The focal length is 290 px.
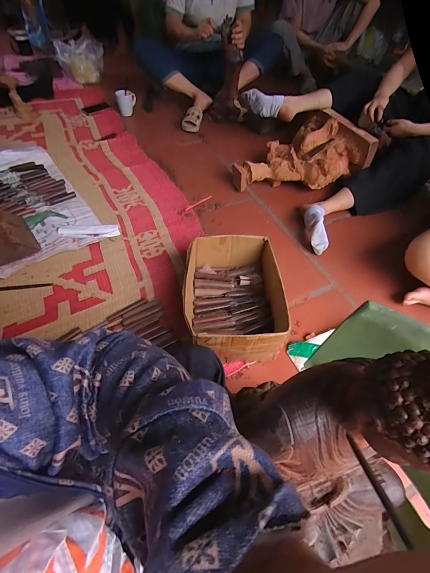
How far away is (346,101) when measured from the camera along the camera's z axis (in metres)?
1.220

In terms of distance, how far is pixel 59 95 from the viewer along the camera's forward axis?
4.821 ft

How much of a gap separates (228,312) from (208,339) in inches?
7.46

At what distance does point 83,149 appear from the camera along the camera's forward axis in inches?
50.53

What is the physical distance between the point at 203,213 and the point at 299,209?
0.380 m

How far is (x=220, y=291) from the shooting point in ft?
2.850

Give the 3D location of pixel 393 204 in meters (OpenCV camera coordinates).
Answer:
(0.707, -0.326, 1.164)

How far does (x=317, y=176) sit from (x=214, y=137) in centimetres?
66.1

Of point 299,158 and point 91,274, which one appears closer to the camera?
point 91,274

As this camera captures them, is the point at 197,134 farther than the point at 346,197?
Yes

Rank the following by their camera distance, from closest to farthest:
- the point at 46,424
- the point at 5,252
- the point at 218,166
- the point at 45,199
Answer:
the point at 46,424 → the point at 5,252 → the point at 45,199 → the point at 218,166

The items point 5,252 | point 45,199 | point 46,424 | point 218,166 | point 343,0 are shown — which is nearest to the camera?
point 46,424

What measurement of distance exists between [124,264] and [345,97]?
112.4 cm

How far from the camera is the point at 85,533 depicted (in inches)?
7.99

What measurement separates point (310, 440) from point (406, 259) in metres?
0.843

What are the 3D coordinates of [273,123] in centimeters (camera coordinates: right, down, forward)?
(27.7, -77.6, 140.3)

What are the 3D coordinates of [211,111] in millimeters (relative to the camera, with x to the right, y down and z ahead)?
(-18, -886, 1490)

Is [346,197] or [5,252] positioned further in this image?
[346,197]

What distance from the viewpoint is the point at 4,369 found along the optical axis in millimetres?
183

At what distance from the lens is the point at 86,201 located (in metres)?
1.144

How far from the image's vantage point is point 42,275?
890 mm

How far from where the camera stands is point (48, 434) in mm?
184

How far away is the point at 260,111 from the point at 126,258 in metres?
0.823
